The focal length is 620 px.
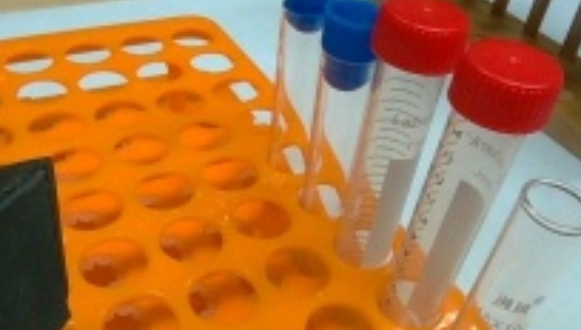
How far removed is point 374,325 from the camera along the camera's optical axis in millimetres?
161

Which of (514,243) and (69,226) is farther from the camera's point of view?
(69,226)

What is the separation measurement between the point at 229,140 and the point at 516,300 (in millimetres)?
119

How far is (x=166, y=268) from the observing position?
6.65 inches

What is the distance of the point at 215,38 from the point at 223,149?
0.261 ft

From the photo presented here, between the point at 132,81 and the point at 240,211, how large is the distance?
0.08 meters

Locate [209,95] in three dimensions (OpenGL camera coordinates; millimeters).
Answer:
(-31, 27, -237)

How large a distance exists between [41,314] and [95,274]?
0.09m

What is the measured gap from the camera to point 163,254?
17.2 centimetres

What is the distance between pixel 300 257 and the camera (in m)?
0.18

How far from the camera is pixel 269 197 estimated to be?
195 mm

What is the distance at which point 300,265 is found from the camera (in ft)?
0.59

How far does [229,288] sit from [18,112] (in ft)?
0.34

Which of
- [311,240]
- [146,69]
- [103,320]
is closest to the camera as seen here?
[103,320]

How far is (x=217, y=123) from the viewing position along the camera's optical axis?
8.81 inches

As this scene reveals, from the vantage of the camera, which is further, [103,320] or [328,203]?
[328,203]

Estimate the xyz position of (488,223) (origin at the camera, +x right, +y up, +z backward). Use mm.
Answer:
(87, -26, -270)

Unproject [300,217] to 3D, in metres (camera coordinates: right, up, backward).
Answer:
(0.003, -0.016, -0.190)

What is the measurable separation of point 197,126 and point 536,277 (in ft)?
0.44

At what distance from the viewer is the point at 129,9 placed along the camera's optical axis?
390 millimetres

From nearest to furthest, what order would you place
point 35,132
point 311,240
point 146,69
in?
point 311,240, point 35,132, point 146,69

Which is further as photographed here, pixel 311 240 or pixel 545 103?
pixel 311 240

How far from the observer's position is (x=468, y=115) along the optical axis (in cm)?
12.1
